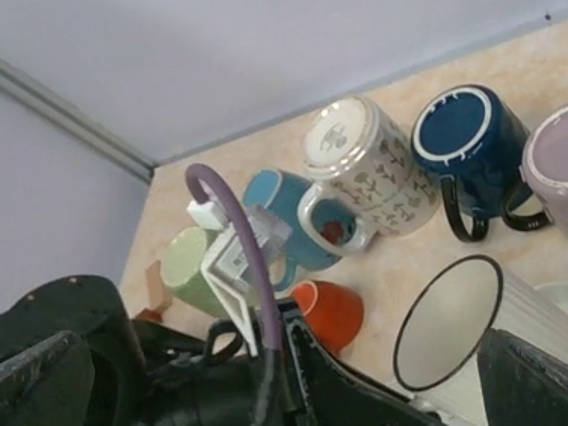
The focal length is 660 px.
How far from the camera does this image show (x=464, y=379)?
0.334m

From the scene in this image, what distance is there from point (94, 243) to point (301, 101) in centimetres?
38.4

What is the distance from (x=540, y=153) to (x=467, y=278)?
0.454ft

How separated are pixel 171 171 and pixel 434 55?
437 millimetres

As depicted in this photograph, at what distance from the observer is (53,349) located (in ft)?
0.421

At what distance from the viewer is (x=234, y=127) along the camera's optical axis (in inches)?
36.46

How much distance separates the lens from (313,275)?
0.684m

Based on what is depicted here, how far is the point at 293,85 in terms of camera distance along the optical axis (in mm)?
835

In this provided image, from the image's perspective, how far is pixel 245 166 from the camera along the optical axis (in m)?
0.866

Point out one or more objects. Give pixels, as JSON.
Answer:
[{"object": "mug", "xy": [476, 325]}]

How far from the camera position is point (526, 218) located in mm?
524

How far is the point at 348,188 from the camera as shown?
571 millimetres

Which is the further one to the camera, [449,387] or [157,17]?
[157,17]

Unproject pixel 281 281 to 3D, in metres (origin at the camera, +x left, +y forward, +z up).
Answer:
(0.002, 0.676, -0.072)

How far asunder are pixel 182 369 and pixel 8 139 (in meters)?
0.676

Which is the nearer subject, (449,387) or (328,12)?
(449,387)

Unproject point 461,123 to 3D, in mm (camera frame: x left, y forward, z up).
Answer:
(-144, 530, 72)

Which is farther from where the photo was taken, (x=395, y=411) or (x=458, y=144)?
(x=458, y=144)
